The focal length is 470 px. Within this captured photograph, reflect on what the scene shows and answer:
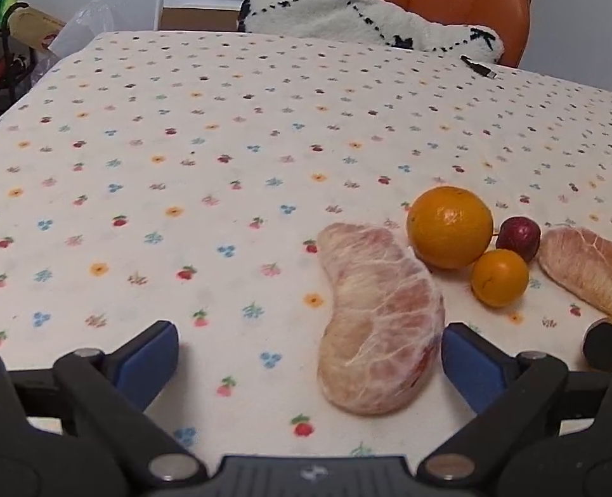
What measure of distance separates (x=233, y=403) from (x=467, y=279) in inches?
4.67

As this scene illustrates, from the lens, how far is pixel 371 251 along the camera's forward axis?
18.8 centimetres

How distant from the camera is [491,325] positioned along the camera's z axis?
18.8cm

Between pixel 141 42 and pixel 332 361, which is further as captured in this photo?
pixel 141 42

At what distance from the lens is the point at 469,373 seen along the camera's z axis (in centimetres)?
12.7

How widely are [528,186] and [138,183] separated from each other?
23.3cm

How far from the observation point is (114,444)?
67 millimetres

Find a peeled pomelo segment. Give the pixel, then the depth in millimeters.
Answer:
(378, 319), 161 millimeters

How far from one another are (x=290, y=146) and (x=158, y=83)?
0.413 feet

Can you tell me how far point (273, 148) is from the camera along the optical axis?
27.1cm

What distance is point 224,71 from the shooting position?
13.81 inches

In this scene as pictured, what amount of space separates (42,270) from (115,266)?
0.033 m

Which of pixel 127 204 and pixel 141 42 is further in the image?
pixel 141 42

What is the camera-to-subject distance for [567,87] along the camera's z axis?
1.518ft

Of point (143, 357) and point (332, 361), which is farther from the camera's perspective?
point (332, 361)

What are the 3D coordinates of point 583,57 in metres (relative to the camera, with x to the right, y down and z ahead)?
(0.901, -0.607, 1.246)

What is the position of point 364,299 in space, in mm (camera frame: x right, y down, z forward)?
(21, 18, 169)

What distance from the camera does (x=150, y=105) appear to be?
0.296 meters
